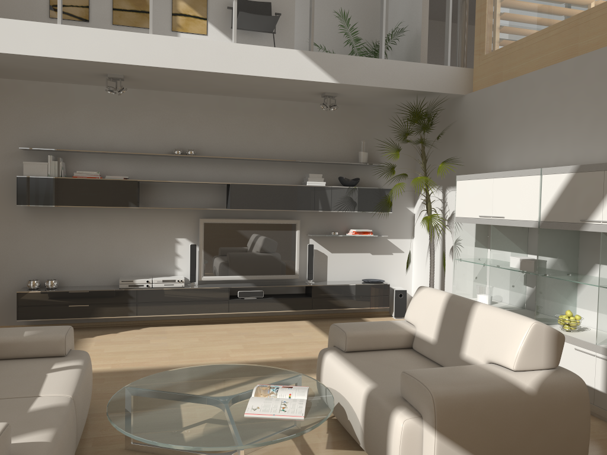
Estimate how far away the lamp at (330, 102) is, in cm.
601.2
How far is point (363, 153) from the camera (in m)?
6.594
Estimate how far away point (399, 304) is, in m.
6.724
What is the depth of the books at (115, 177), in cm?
581.2
